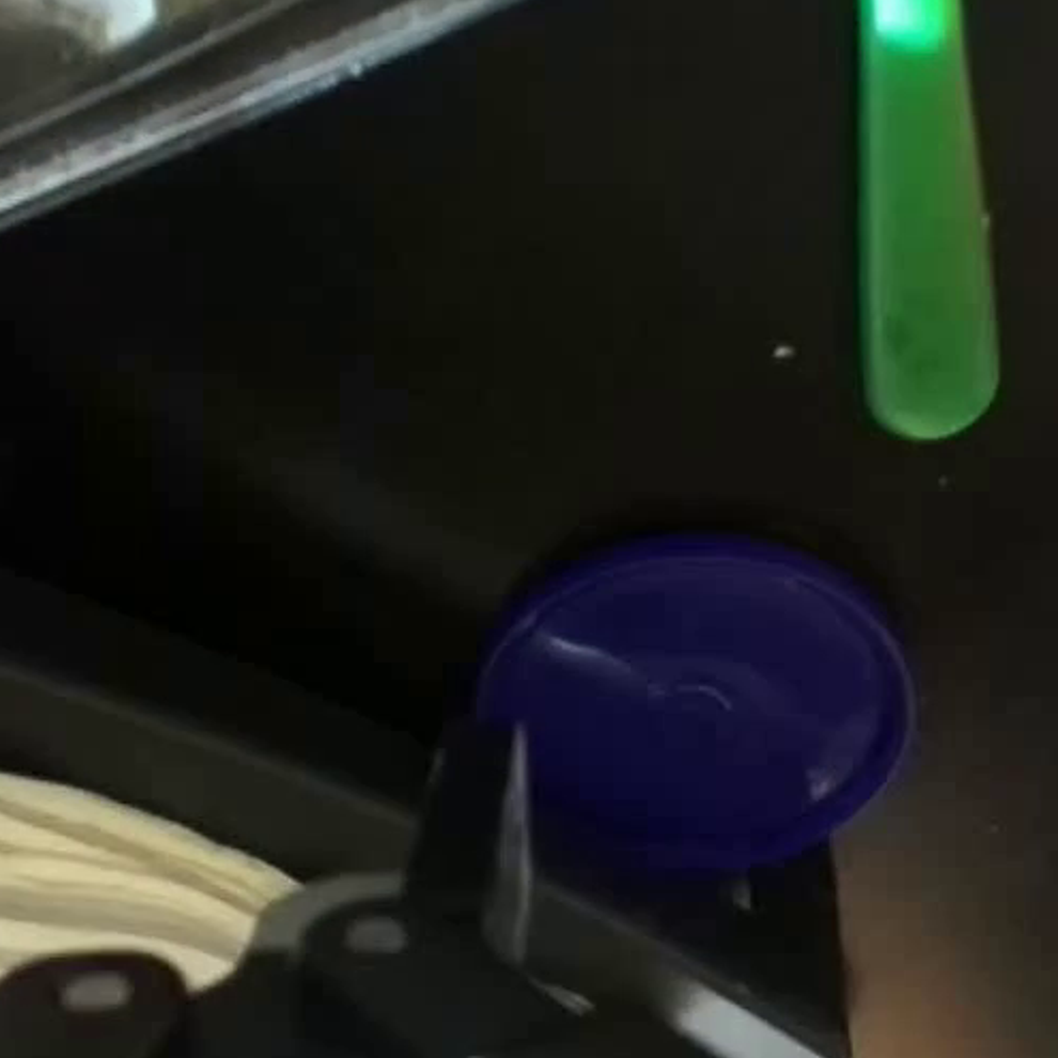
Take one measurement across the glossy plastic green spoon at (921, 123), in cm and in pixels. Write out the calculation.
Actual size ≈ 1.7 cm
Endpoints: (858, 126), (973, 121)
Size in pixels = √((973 - 858)² + (126 - 121)²) = 115 px
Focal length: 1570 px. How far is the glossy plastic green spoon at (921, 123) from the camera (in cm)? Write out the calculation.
Distance from the camera = focal length × actual size / size in pixels = 1570 × 1.7 / 115 = 23.2 cm
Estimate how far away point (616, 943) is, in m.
0.313
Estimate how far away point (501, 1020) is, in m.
0.101
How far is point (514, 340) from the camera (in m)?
0.269
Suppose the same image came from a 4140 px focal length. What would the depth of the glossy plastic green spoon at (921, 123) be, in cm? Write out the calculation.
Distance from the camera = focal length × actual size / size in pixels = 4140 × 1.7 / 115 = 61.2 cm
